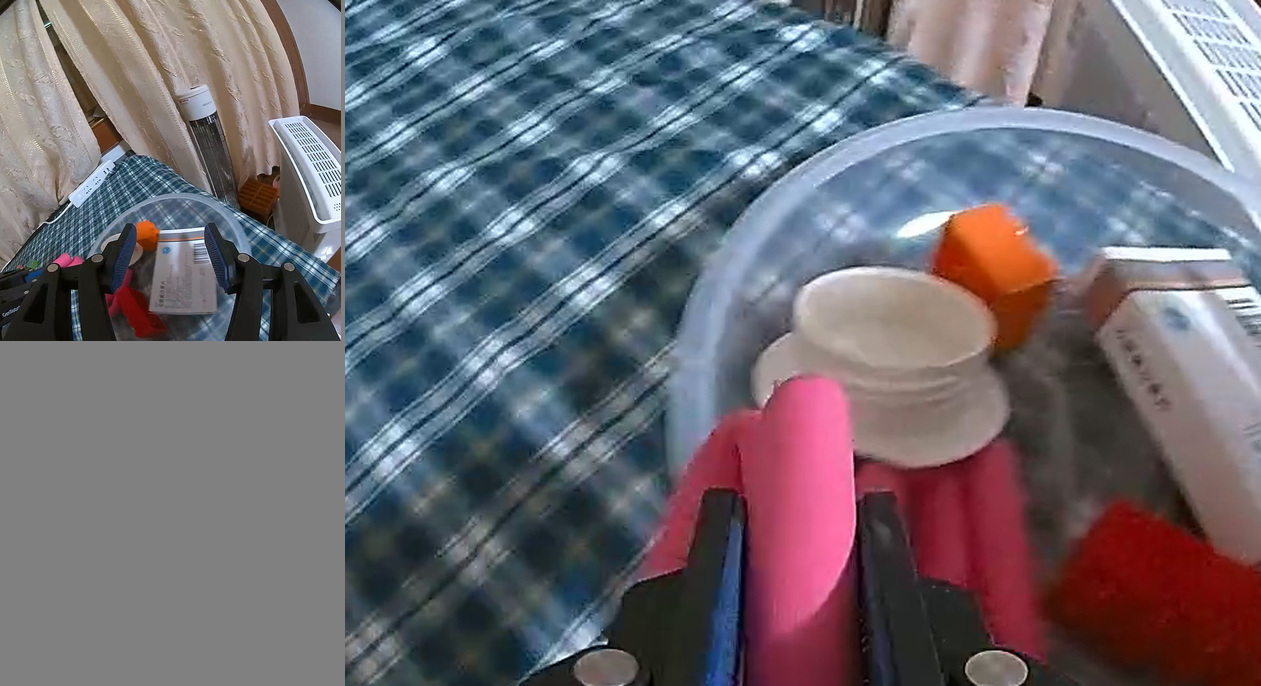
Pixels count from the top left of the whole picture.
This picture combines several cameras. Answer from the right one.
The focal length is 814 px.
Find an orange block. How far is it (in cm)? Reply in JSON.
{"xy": [991, 261], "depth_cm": 22.0}
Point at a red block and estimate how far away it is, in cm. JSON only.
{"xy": [1182, 601], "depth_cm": 15.9}
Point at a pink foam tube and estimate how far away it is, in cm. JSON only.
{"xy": [801, 595], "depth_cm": 9.8}
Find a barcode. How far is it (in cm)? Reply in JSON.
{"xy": [1257, 321], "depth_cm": 22.6}
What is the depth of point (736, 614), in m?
0.096
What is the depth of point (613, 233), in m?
0.255
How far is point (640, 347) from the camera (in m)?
0.231
